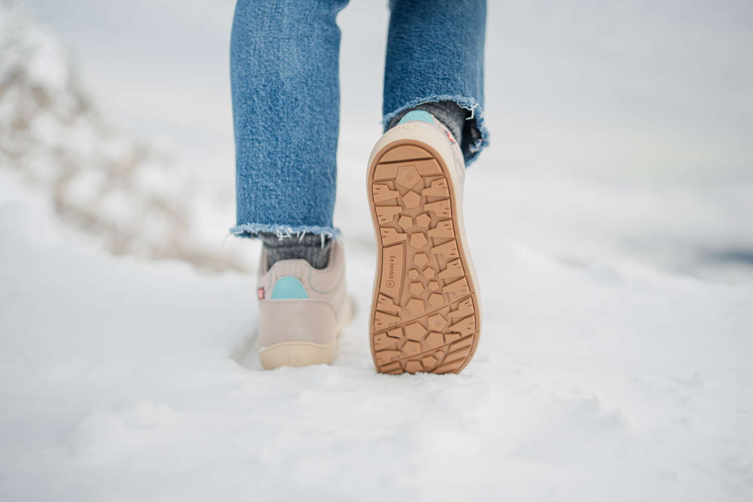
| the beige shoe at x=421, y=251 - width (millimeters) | 89 |
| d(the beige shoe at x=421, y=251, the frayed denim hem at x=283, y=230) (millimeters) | 158 |
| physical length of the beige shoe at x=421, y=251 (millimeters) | 263 |
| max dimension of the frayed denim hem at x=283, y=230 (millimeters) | 122 |
